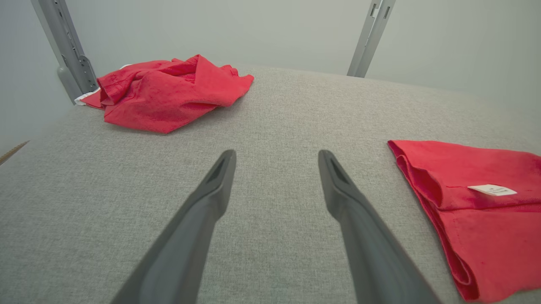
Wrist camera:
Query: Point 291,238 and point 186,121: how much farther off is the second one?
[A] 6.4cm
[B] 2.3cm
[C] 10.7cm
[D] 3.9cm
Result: [A]
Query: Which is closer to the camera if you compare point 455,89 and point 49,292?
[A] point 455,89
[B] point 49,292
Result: [B]
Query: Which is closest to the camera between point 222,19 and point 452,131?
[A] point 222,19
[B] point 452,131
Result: [B]
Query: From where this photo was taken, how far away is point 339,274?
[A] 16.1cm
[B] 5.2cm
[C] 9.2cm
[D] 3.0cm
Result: [A]
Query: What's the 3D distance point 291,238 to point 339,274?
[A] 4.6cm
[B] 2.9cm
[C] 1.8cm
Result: [A]
